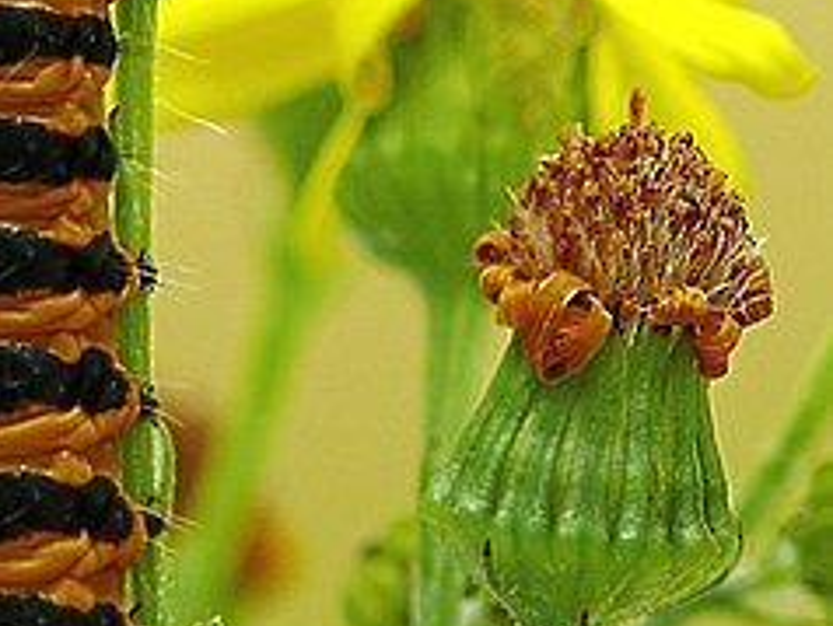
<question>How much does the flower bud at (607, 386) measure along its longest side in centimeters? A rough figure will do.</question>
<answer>~1 cm</answer>
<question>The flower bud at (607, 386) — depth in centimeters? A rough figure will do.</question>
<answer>~9 cm</answer>
